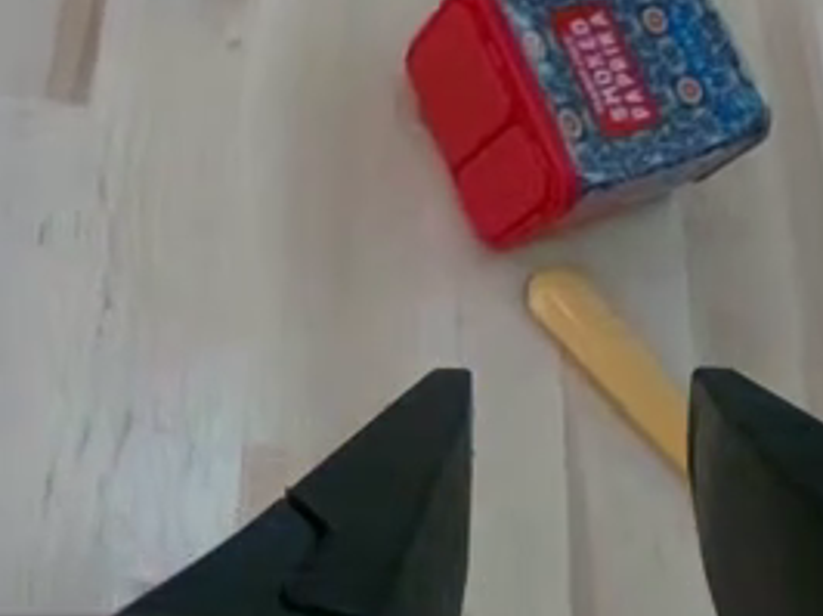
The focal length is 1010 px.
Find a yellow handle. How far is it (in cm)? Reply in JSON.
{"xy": [595, 335], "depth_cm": 28.4}
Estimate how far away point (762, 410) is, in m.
0.09
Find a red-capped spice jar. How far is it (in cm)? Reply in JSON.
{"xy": [573, 66], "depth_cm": 26.2}
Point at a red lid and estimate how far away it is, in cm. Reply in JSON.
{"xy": [484, 112], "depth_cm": 26.1}
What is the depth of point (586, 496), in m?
0.27
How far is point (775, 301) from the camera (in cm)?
32.5
